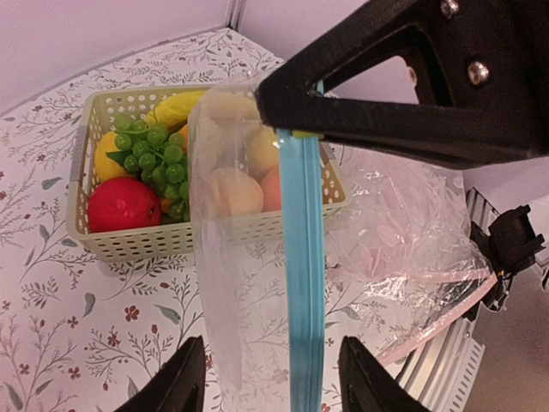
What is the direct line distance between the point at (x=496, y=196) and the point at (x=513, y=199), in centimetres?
4.2 cm

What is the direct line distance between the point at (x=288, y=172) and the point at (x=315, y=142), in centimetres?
1.3 cm

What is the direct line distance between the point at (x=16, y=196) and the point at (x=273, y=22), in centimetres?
66.2 cm

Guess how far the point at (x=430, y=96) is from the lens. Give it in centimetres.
9.3 cm

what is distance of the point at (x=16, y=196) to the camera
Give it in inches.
11.4 in

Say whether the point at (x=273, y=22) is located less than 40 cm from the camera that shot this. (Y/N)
N

